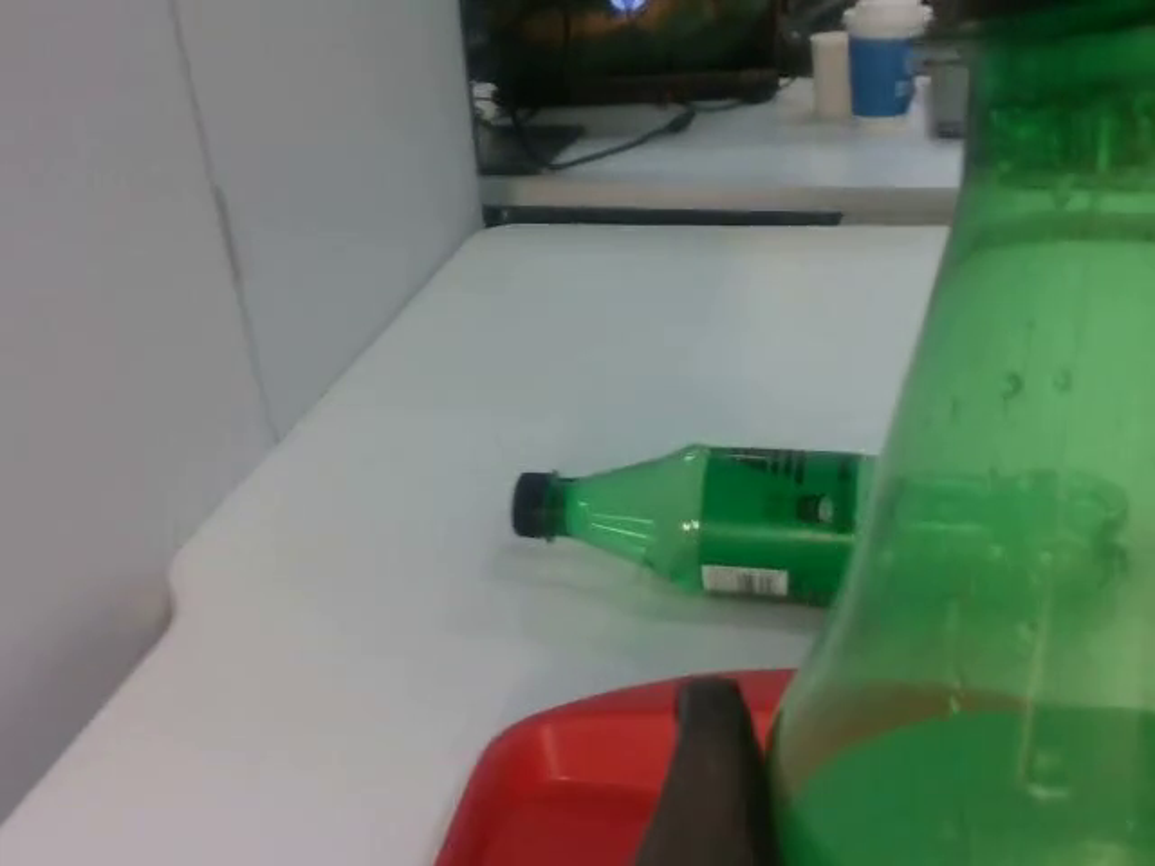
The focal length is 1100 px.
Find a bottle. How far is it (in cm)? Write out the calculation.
Location: (731, 522)
Opposite edges: (680, 586), (696, 446)
Size in the image = sqrt((696 - 680)^2 + (586 - 446)^2) = 141 px
True size ≈ 5.7 cm
Depth = focal length * true size / size in the image = 1100 * 5.7 / 141 = 44.5 cm
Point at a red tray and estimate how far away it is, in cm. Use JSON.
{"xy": [563, 789], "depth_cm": 37.1}
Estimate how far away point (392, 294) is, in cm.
75.1
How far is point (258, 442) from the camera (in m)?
0.588
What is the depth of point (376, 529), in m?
0.527
